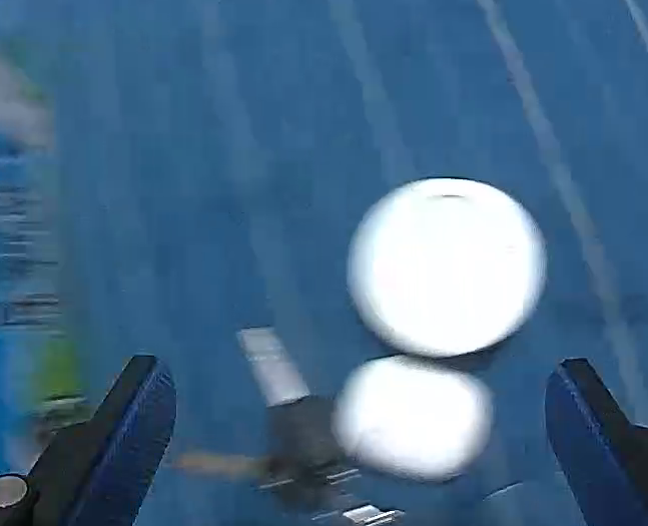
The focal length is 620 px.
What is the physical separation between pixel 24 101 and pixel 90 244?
90 mm

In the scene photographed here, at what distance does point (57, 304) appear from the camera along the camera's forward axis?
0.295m

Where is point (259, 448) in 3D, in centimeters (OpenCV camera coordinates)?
(-3.1, 8.9, 28.4)

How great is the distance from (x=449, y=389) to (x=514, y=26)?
18.6 centimetres

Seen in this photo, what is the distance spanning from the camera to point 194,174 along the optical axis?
0.311 metres

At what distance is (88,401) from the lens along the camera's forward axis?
30.0 cm

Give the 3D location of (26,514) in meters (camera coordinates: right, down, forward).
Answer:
(-0.040, 0.035, 0.071)

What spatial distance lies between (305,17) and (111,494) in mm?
285

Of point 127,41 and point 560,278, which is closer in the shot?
point 560,278

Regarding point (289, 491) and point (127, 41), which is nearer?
point (289, 491)

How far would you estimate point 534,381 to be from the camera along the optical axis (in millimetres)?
267

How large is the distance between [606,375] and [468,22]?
191mm

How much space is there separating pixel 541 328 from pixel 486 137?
3.75 inches

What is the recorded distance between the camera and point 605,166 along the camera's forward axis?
274mm

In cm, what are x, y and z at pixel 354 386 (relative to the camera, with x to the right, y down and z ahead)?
(1.3, 5.7, 28.1)

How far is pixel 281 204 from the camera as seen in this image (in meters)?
0.301

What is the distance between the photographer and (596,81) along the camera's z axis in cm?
28.1

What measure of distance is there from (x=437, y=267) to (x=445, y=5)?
150mm

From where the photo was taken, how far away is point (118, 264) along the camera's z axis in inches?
12.23

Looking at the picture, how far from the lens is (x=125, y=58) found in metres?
0.330
